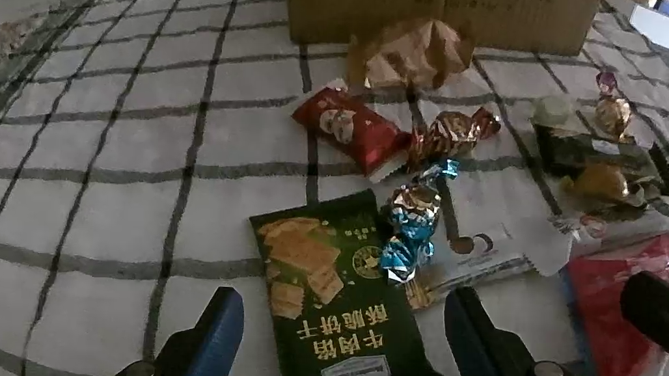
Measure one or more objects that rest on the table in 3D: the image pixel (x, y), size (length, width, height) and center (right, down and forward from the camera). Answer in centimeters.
red snack packet: [379, 147]; [5.4, 2.6, 1.7]; [0.8, -2.5, 18.5] cm

